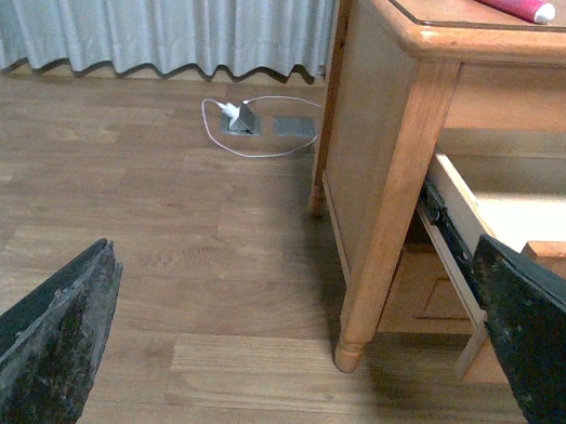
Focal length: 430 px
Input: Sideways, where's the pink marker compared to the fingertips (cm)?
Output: About 21.9 cm to the right.
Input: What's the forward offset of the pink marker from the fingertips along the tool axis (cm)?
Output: 28.9 cm forward.
